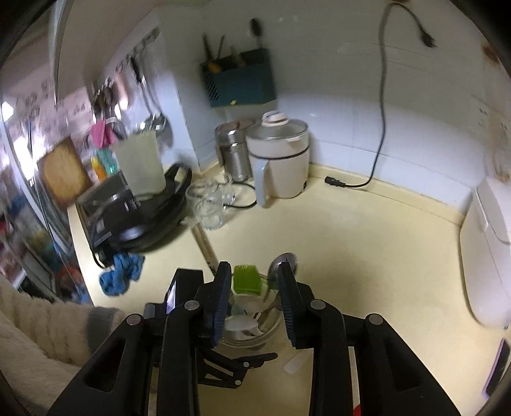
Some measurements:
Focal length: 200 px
<question>The white rice cooker at column 277, row 142 — depth?
Options: 224 mm | 423 mm | 119 mm | 800 mm</question>
<answer>423 mm</answer>
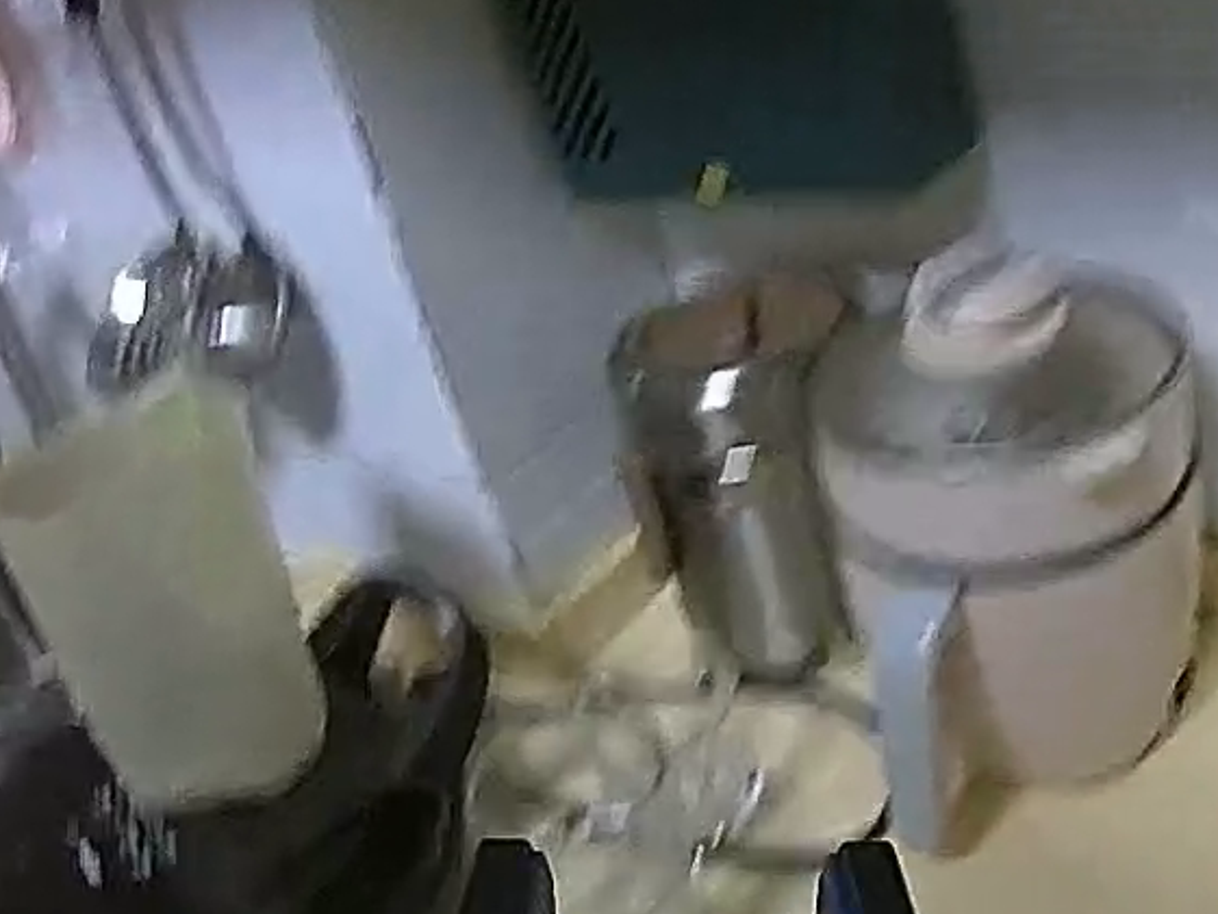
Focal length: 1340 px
<question>The white electric pot at column 1010, row 433 — depth?
Options: 3631 mm | 963 mm | 1869 mm | 496 mm</question>
<answer>496 mm</answer>
